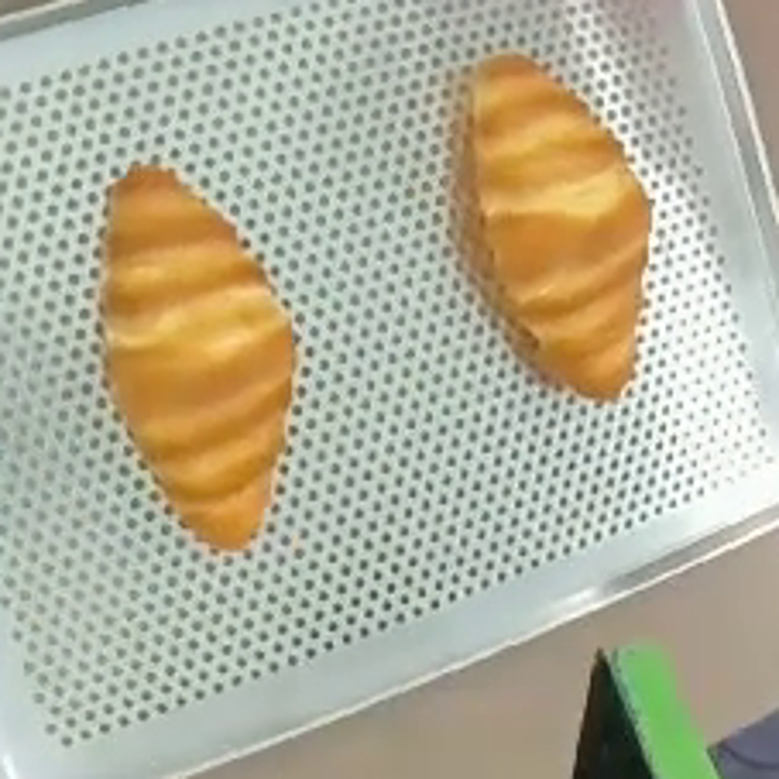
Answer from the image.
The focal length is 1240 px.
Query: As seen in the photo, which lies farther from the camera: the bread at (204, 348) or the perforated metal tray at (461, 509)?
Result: That would be the perforated metal tray.
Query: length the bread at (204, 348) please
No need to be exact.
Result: My estimate is 126 millimetres.
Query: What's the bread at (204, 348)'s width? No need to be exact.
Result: 68 millimetres or so.
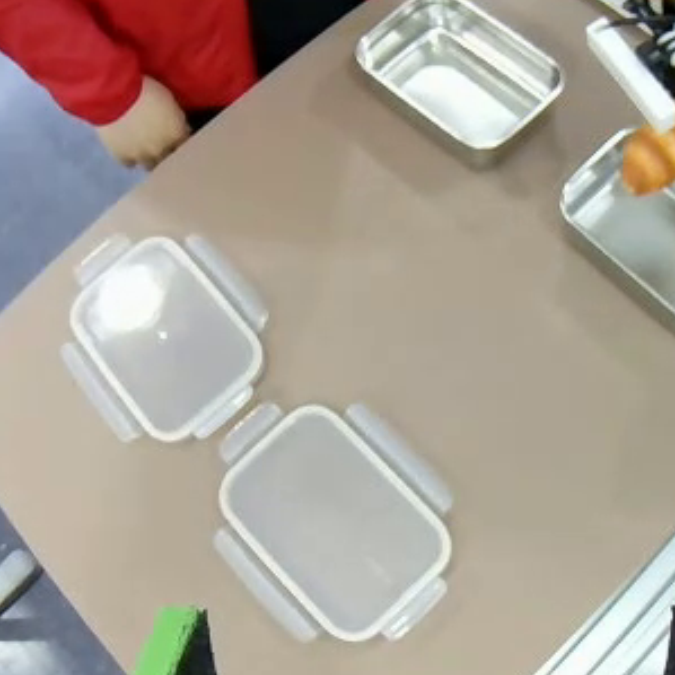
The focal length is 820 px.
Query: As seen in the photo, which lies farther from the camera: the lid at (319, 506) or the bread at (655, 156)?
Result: That would be the lid.
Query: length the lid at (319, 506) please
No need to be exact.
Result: My estimate is 189 millimetres.
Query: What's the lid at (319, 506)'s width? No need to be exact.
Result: 133 millimetres or so.
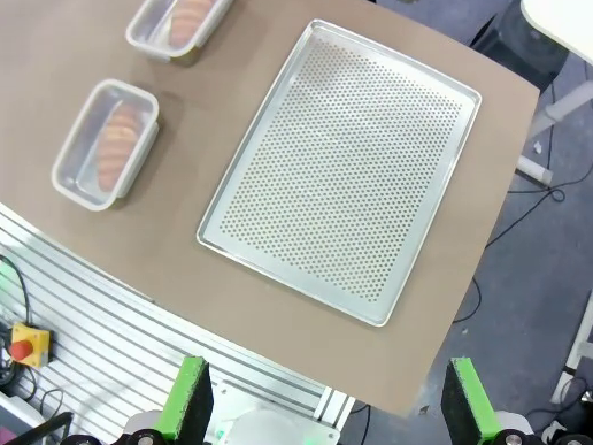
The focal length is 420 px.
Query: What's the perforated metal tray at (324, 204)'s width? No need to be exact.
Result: 308 millimetres or so.
